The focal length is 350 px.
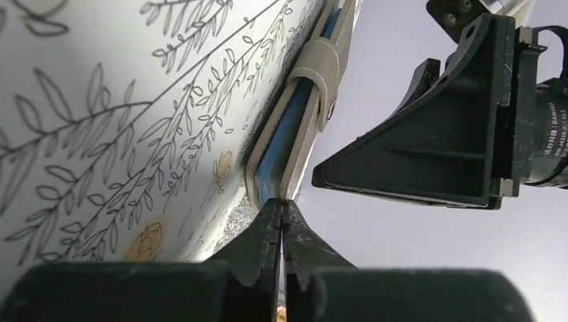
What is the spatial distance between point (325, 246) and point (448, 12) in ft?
0.71

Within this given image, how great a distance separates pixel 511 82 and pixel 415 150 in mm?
62

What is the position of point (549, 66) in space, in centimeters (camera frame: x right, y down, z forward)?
(29.6, -10.5, 38.1)

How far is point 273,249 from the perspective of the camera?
88mm

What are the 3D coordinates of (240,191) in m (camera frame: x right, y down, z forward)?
(-0.020, 0.014, 0.158)

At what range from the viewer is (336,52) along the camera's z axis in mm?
171

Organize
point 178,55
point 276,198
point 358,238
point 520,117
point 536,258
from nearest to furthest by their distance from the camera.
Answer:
point 178,55 → point 276,198 → point 520,117 → point 536,258 → point 358,238

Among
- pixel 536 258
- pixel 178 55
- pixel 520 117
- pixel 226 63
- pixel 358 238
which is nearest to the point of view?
pixel 178 55

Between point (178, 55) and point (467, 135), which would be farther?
point (467, 135)

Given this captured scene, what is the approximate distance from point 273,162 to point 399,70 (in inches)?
13.36

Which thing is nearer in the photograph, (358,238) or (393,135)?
(393,135)

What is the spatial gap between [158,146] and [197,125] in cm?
1.6

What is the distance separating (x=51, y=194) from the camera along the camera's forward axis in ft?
0.15

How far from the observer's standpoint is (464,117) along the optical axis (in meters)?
0.17

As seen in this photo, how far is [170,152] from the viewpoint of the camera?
0.244ft

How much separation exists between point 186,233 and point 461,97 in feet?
0.49

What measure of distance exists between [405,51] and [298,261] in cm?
40.3

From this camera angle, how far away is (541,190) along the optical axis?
434 mm

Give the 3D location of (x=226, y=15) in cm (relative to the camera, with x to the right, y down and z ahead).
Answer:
(-1.2, -3.1, 7.4)

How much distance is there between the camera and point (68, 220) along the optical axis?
51mm

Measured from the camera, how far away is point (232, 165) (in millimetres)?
124

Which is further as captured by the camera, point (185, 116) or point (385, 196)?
point (385, 196)

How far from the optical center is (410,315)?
0.100 ft
